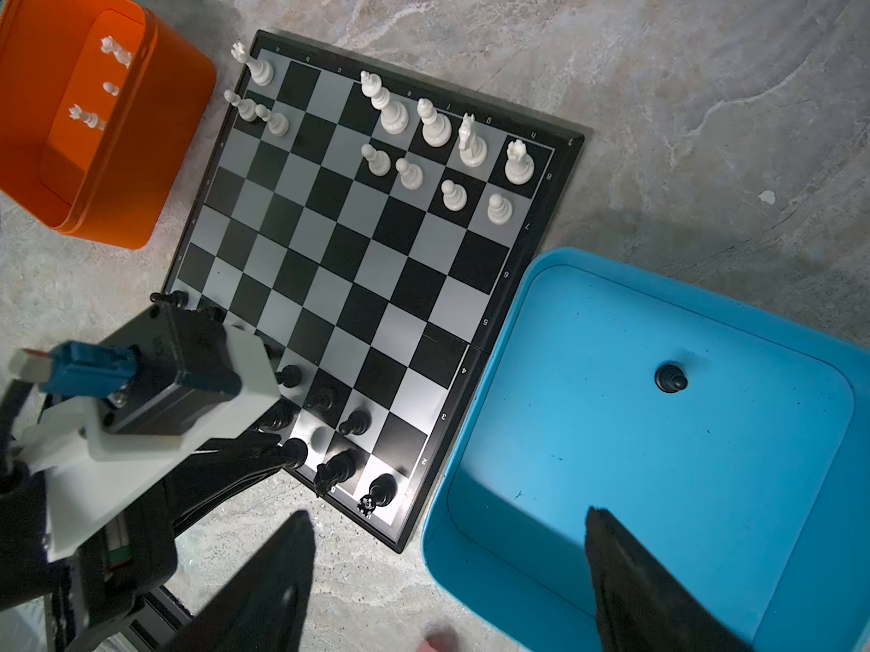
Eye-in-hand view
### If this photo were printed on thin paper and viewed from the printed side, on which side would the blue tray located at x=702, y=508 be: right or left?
Right

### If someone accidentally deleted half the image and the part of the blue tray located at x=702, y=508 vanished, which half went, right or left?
Right

